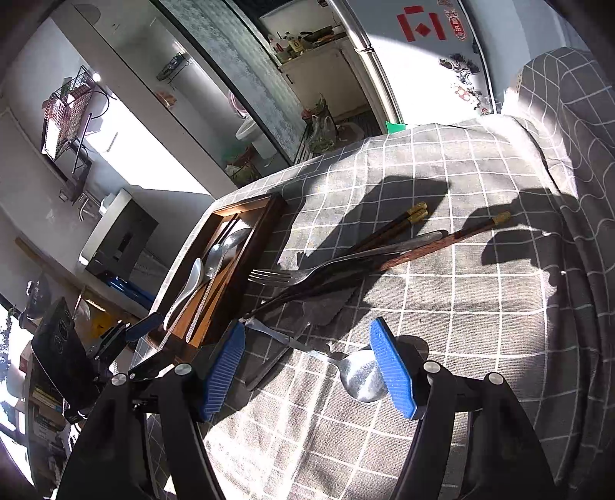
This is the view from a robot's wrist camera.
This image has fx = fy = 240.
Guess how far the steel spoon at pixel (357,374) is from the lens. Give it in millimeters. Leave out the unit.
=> 160
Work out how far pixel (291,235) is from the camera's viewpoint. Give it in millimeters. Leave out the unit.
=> 302
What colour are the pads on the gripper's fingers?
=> Blue
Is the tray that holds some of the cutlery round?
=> No, it's rectangular.
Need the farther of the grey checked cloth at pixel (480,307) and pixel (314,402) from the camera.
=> pixel (314,402)
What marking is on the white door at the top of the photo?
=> It has a red emblem made of angular shapes around a small diamond, along with other stickers.
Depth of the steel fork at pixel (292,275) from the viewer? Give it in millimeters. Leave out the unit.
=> 258
